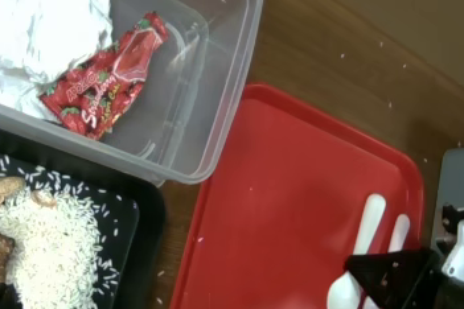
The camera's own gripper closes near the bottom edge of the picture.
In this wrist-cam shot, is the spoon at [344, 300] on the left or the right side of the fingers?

right

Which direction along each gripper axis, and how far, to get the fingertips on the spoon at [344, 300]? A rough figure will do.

right: 5 inches, then down: 10 inches, then forward: 11 inches

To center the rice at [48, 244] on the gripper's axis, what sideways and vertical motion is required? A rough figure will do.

left: 5 inches, then down: 5 inches

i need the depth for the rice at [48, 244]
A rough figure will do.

~13 inches

